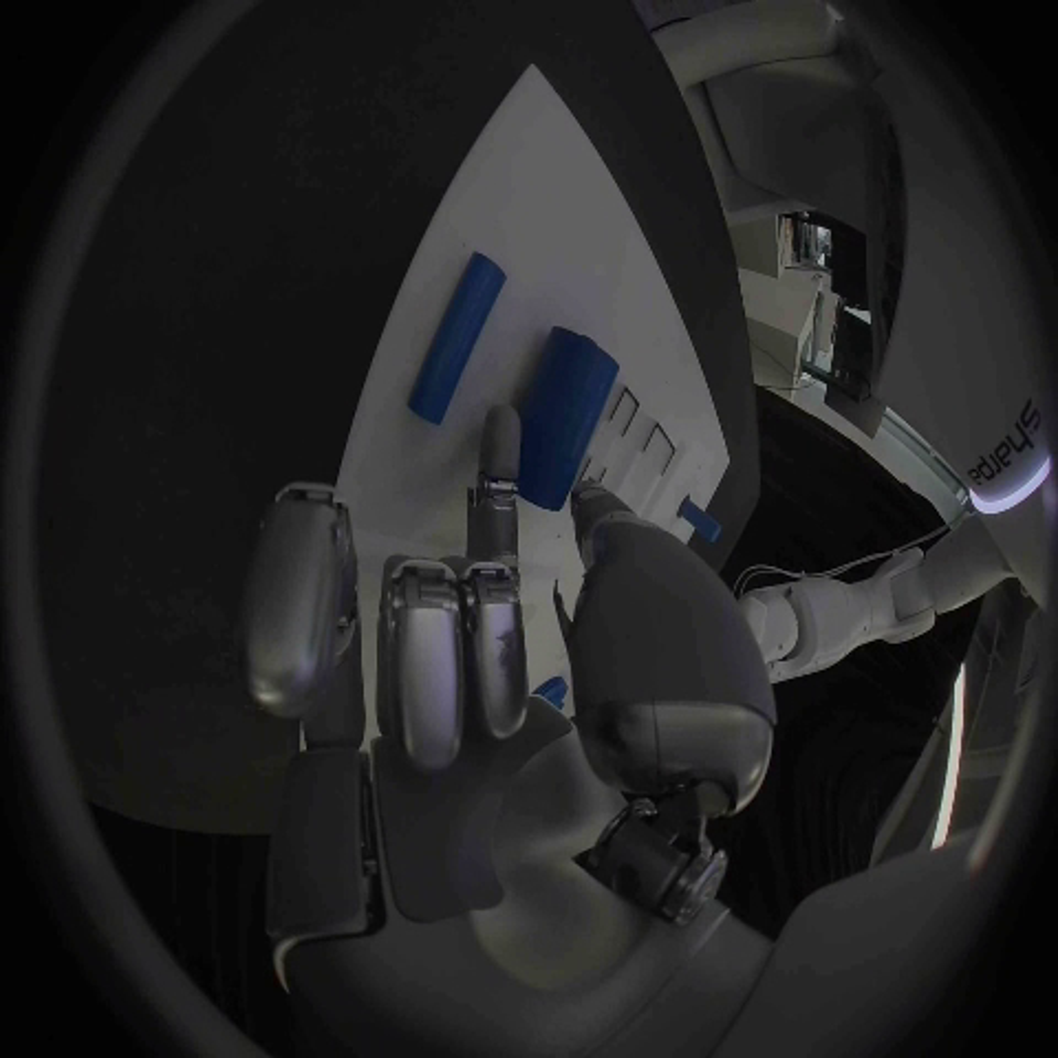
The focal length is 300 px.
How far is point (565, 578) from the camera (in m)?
0.221
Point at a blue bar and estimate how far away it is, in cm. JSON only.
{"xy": [483, 281], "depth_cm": 8.7}
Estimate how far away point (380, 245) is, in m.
0.078
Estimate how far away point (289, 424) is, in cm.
8.8
